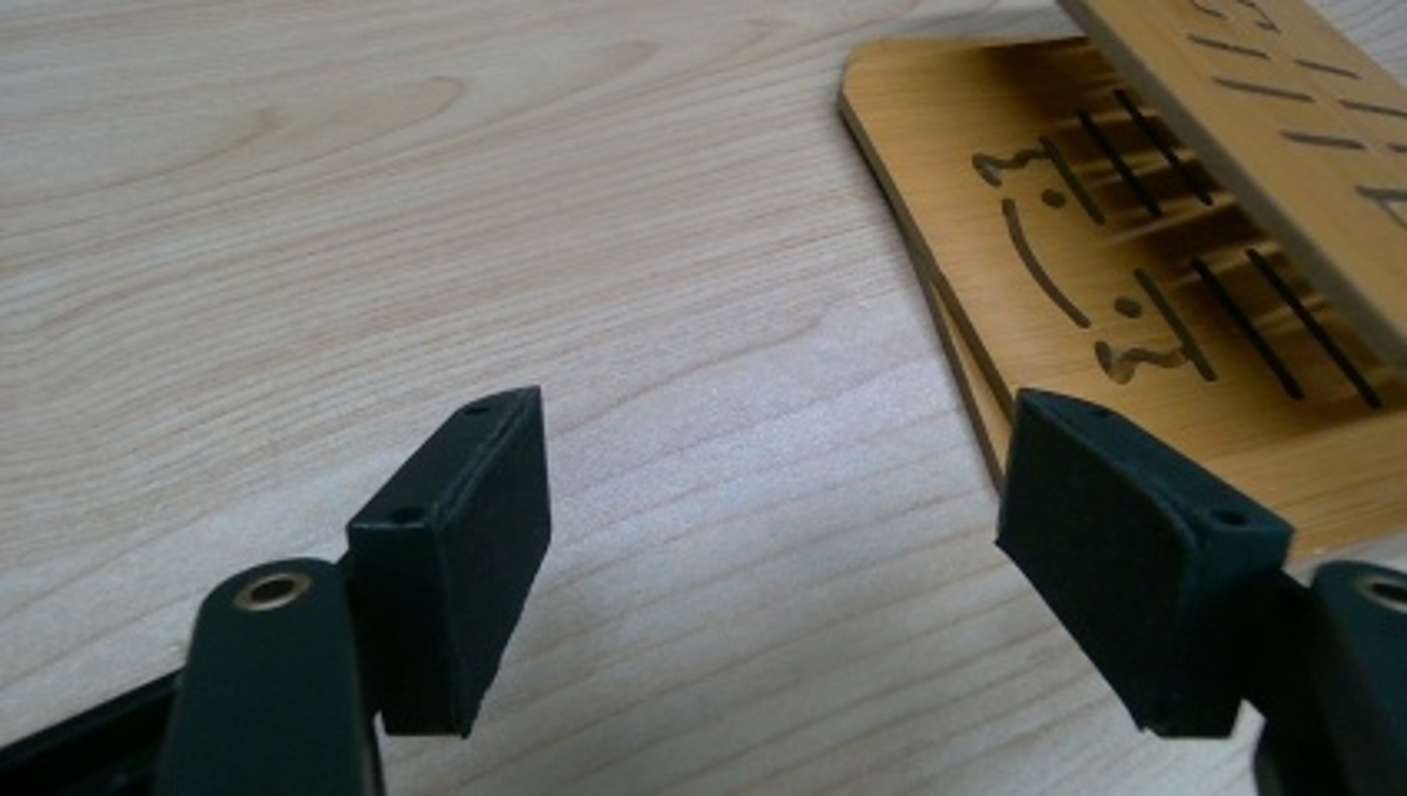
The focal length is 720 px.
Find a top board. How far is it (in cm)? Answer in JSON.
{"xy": [1282, 104], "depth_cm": 14.5}
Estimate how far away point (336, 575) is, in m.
0.066
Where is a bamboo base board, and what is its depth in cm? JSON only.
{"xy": [1126, 303], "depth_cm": 14.6}
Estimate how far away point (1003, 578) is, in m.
0.122
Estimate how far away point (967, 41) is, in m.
0.187
